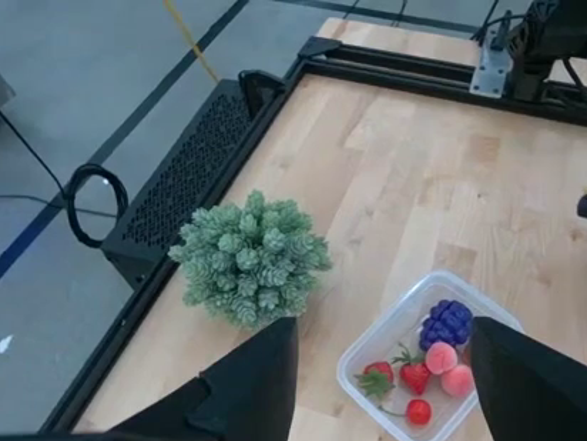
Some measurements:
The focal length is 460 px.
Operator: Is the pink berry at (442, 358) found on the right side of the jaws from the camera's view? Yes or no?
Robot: Yes
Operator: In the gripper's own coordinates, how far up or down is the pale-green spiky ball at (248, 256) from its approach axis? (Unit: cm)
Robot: Down by 8.4 centimetres
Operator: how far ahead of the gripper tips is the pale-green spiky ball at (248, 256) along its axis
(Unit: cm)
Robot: 30.0 centimetres
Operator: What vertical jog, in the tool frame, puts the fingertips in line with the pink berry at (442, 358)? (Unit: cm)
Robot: Down by 19.7 centimetres
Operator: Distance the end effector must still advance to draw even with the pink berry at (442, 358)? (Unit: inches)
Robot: 12.2 inches
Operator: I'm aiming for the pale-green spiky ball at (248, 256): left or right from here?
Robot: Left
